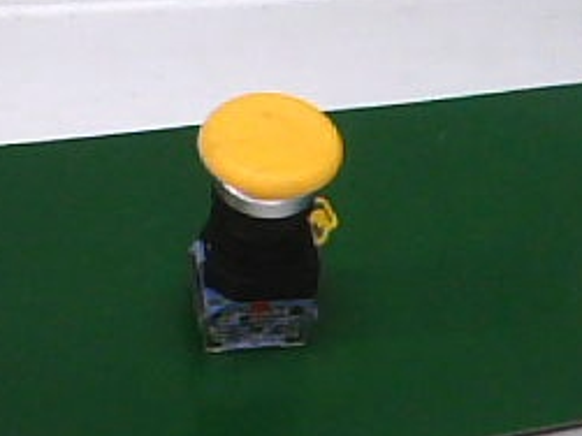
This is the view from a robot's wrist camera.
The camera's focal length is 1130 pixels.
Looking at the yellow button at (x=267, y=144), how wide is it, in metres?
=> 0.037 metres
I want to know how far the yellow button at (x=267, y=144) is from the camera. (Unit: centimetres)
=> 29.4 centimetres
